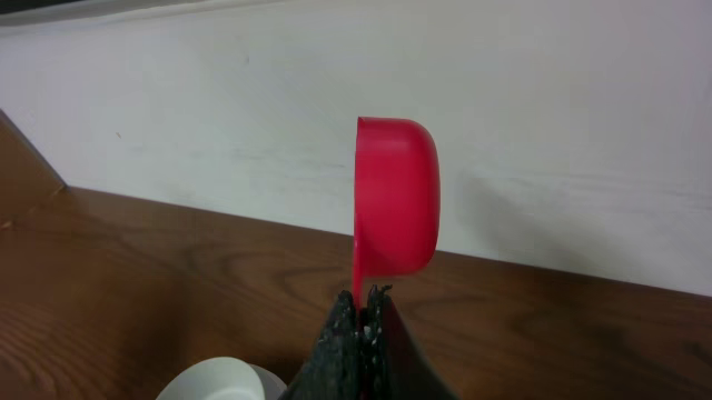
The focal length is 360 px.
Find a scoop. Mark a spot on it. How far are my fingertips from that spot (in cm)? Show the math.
Where the fingertips would meet: pixel (351, 330), depth ≈ 9.5 cm
Scoop: pixel (396, 182), depth ≈ 9.9 cm
Forward = object depth - fingertip depth = 9.9 - 9.5 = 0.4 cm
Right of the fingertips ≈ 1.2 cm
Down from the fingertips ≈ -3.9 cm
Total distance = √(forward² + right² + down²) = √(0.4² + 1.2² + (-3.9)²) = 4.1 cm
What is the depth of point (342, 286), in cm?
51.9
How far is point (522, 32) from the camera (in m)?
0.316
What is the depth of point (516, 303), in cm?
45.1
